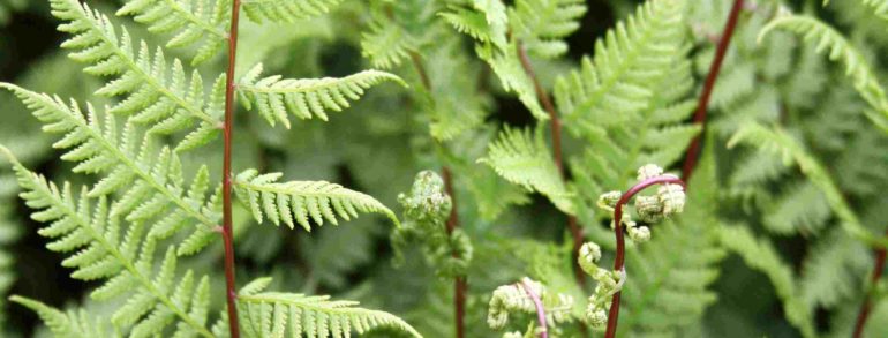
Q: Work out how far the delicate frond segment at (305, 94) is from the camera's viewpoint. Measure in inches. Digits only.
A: 29.1
